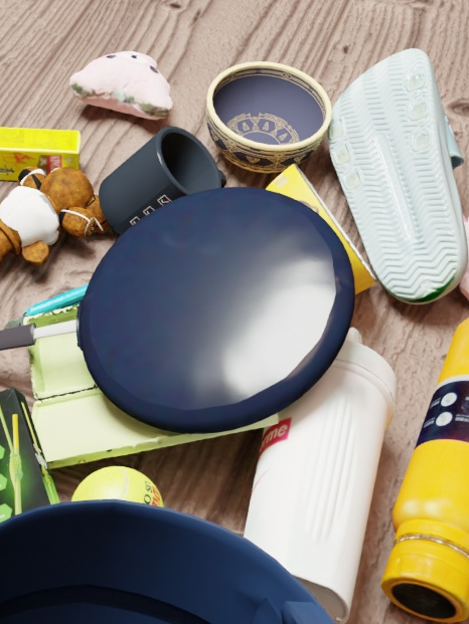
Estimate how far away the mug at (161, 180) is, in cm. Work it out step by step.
Edges: (99, 201), (208, 150)
Real size across the view ≈ 10.3 cm
Apparent size = √((208 − 99)² + (201 − 150)²) = 120 px
Focal length ≈ 920 px
Distance = focal length × real size ÷ apparent size = 920 × 10.3 ÷ 120 = 79.0 cm
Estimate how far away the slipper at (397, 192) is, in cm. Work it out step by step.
Edges: (368, 68), (444, 296)
Real size across the view ≈ 21.1 cm
Apparent size = √((444 − 368)² + (296 − 68)²) = 240 px
Distance = focal length × real size ÷ apparent size = 920 × 21.1 ÷ 240 = 80.9 cm
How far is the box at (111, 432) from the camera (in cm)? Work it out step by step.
Edges: (45, 459), (278, 414)
Real size across the view ≈ 17.3 cm
Apparent size = √((278 − 45)² + (459 − 414)²) = 237 px
Distance = focal length × real size ÷ apparent size = 920 × 17.3 ÷ 237 = 67.2 cm
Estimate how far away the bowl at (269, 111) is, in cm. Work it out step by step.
Edges: (205, 117), (330, 117)
Real size across the view ≈ 11.5 cm
Apparent size = 330 − 205 = 125 px
Distance = focal length × real size ÷ apparent size = 920 × 11.5 ÷ 125 = 84.6 cm
